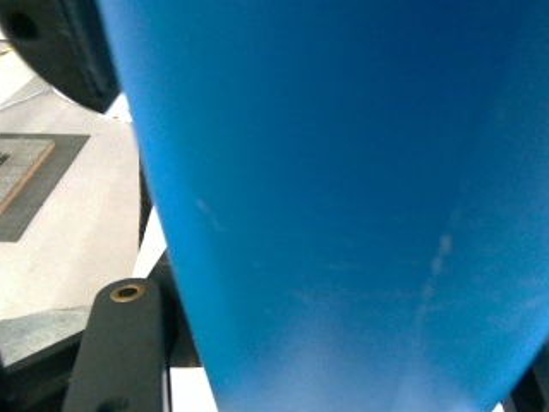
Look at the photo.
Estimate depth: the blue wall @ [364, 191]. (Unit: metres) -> 0.04
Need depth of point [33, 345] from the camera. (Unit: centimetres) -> 33
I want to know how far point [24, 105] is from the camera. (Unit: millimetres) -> 1688
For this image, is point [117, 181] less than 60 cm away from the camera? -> Nope
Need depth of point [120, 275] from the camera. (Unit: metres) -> 1.04
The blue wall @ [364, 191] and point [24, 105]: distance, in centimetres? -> 205
